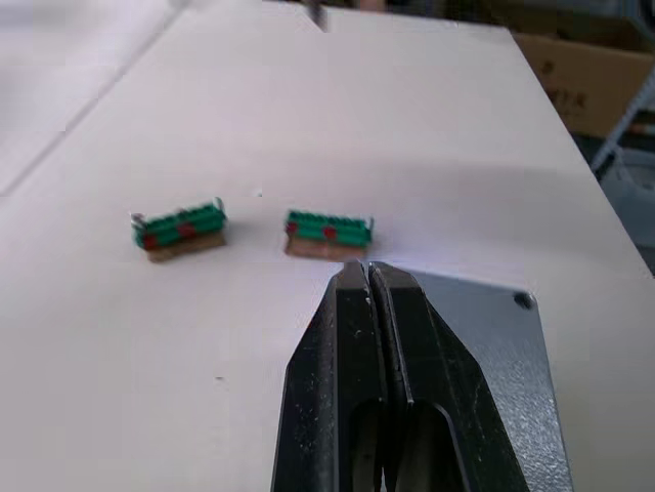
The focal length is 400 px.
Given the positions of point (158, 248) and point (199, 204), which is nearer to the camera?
point (158, 248)

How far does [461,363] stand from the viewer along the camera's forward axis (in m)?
0.064

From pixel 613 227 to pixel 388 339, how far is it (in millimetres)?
276

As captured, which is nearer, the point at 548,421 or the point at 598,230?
the point at 548,421

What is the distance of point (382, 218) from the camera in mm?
256

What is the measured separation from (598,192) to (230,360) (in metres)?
0.285

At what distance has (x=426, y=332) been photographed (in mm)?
67

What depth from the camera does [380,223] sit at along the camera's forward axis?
0.826 ft

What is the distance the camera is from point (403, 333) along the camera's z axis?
6.6 centimetres

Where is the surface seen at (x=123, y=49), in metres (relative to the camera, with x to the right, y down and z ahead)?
(-0.200, -0.190, 0.386)

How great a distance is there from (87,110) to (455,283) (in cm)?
31.0

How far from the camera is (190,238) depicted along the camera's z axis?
225 mm

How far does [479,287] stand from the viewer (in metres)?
0.153

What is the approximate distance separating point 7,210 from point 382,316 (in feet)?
0.851

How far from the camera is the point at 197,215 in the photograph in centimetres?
21.9

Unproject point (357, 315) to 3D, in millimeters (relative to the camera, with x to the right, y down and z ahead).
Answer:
(5, 12, 70)

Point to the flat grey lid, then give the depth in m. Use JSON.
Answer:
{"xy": [490, 347], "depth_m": 0.136}

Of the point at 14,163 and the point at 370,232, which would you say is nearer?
the point at 370,232
